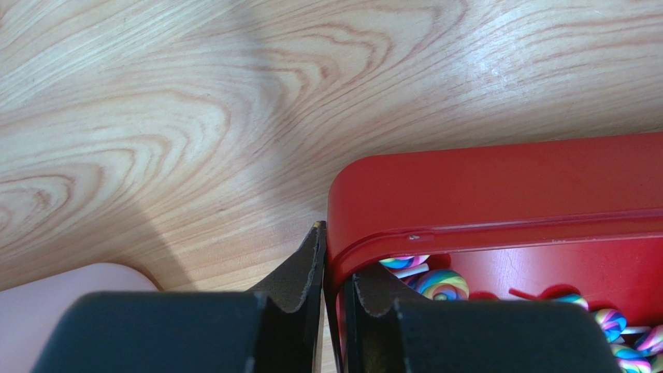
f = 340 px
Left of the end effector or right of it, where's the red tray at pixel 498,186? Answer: Right
